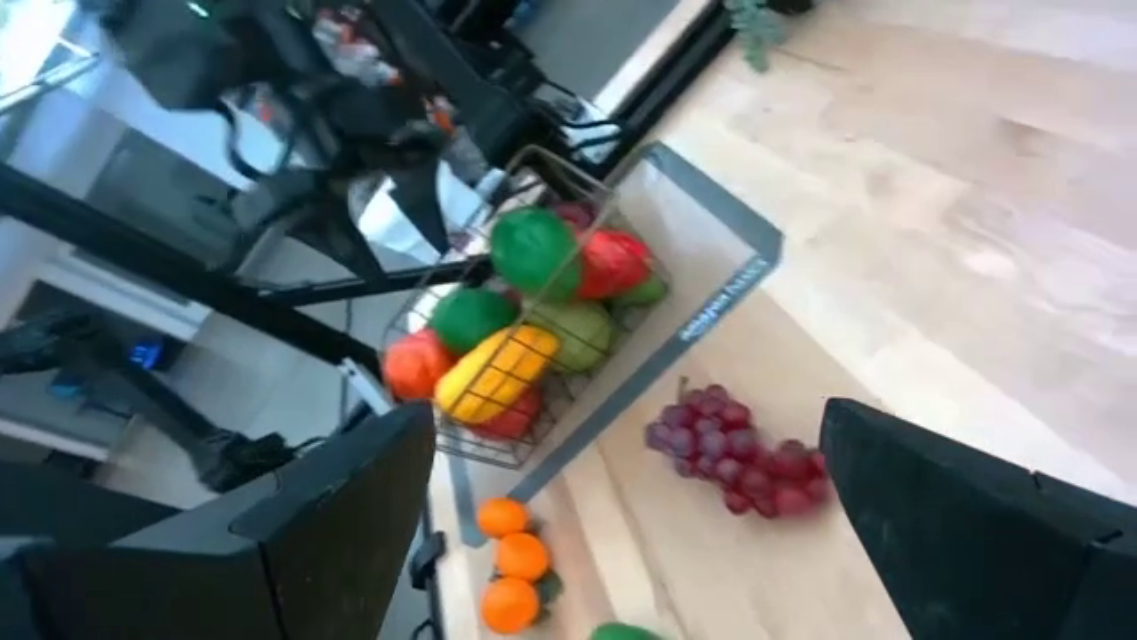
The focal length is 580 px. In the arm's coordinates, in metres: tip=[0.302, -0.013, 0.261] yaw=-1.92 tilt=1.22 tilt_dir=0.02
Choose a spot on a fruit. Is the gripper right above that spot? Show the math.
Fruit: at (510, 598)
Going straight down, the gripper lands: below the image
Offset right in the image ≈ -0.300 m
Offset up in the image ≈ 0.067 m
Image right, in the arm's axes = (cos(yaw), sin(yaw)) = (cos(-1.92), sin(-1.92)) = (-0.342, -0.940)
Image up, in the arm's axes = (-sin(yaw), cos(yaw)) = (0.940, -0.342)
Move = offset right * image right + offset up * image up = -0.300 * (-0.342, -0.940) + 0.067 * (0.940, -0.342) = (0.166, 0.259) m
Target = tip + move = (0.302, -0.013) + (0.166, 0.259) = (0.468, 0.246) m
Distance to move = sqrt(0.166^2 + 0.259^2) = 0.308 m
Lined up (within 0.02 m)? 0.308 >= 0.02, so no
